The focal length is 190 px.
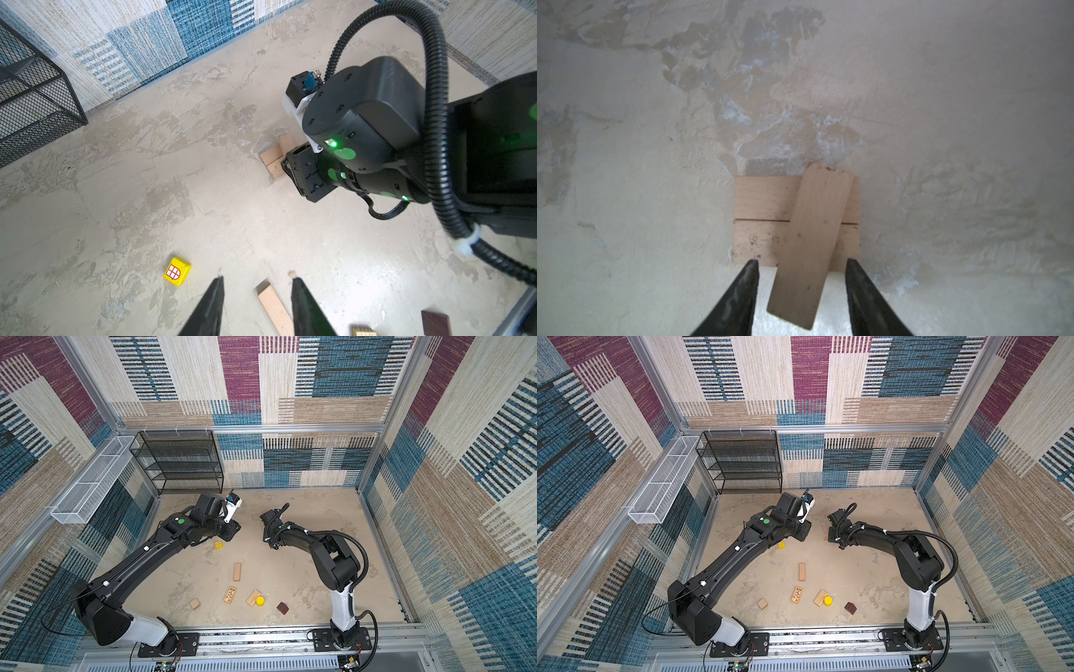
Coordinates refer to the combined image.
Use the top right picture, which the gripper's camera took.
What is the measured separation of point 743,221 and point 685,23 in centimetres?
15.1

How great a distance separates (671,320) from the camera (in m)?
0.133

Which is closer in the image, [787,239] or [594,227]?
[787,239]

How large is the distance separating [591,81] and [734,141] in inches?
5.49

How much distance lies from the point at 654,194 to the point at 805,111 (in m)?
0.126

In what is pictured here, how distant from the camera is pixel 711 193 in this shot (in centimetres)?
13.5

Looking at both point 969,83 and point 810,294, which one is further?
point 969,83

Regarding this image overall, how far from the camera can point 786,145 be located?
0.130 metres

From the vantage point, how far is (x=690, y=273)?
133 millimetres

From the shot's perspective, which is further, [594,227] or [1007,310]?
[594,227]

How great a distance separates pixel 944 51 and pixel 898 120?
50 mm

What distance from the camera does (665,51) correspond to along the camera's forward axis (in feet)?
0.491

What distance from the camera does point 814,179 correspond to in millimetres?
97

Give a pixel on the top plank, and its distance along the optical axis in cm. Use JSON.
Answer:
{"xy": [813, 242], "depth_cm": 9.5}

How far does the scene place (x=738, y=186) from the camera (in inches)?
4.61

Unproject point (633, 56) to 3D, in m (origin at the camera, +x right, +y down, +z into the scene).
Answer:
(-0.137, -0.083, 0.154)

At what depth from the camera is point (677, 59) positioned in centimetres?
14.7

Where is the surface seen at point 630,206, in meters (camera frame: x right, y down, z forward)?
(-0.131, 0.030, 0.144)
